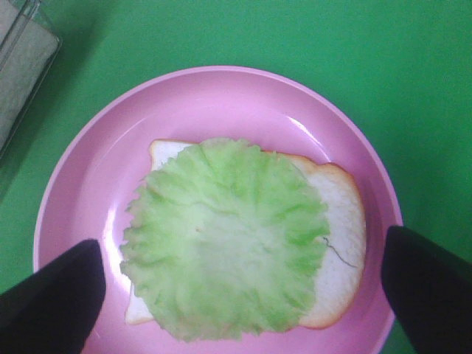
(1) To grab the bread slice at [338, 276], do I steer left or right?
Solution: right
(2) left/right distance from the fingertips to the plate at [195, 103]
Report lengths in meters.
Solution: left 0.024
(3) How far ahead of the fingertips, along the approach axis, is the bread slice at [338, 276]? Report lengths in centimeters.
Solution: 7.0
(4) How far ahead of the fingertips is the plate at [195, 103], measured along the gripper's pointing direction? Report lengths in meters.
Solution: 0.141
